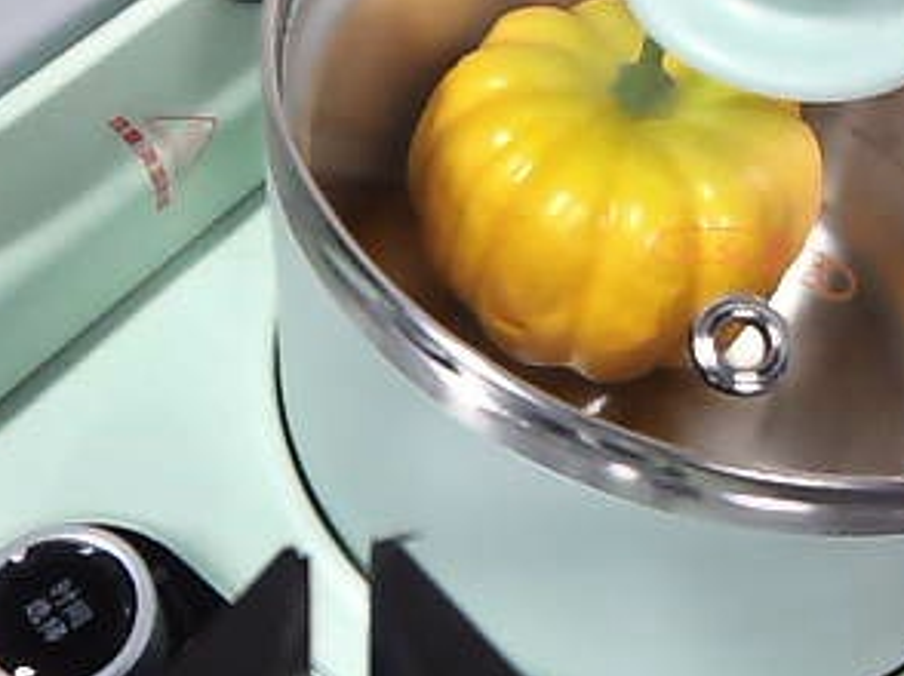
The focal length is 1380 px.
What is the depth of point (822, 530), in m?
0.184
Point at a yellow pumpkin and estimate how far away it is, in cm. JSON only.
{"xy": [601, 188], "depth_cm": 25.5}
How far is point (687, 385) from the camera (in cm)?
29.0
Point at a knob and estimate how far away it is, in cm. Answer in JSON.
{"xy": [59, 609], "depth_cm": 23.6}
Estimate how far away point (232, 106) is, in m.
0.295
